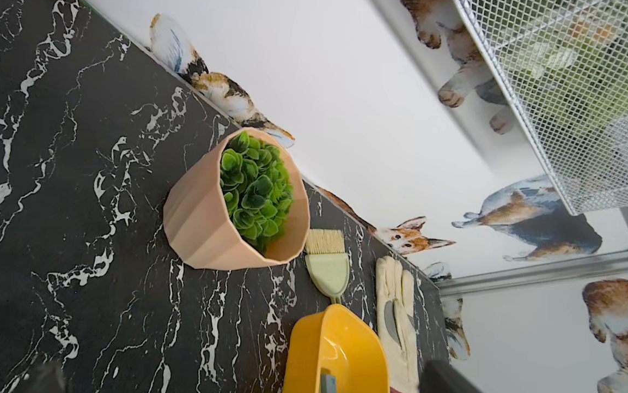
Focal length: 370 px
Between point <317, 67> and point <471, 227>, the nearer to the camera turns out to be point <317, 67>.
Of point <133, 267> and point <489, 221>, the one nearer the lens is point <133, 267>.
Point <589, 144> sits 0.435 meters from the camera.
Point <66, 118> has a depth from the camera of 0.331 meters.
From the viewpoint of this photo, point <125, 77> is 0.404 meters away.
